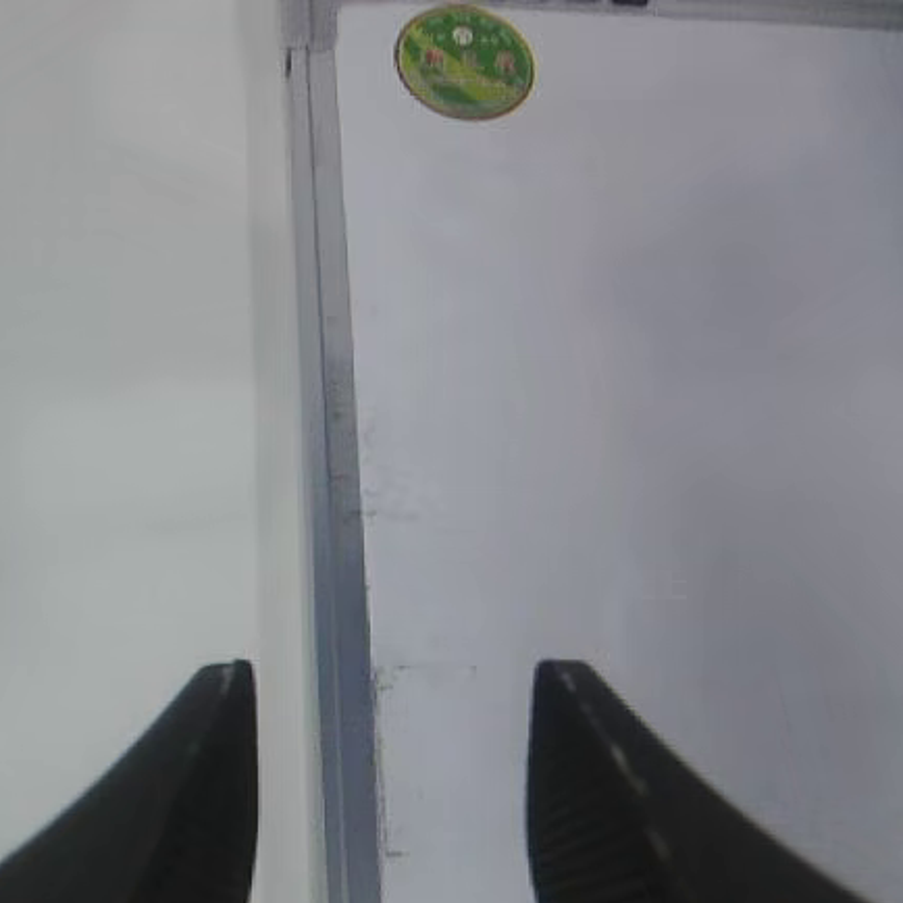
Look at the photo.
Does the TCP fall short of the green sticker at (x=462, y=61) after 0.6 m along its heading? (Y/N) N
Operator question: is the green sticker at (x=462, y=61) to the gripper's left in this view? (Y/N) N
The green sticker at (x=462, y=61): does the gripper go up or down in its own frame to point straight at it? up
